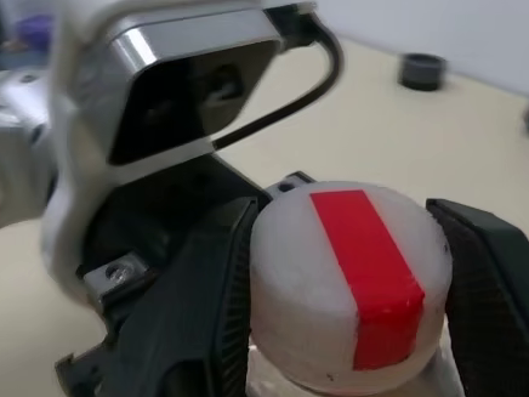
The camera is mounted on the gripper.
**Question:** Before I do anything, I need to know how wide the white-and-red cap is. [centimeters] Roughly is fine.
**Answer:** 3

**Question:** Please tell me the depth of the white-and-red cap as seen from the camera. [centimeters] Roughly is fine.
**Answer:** 8

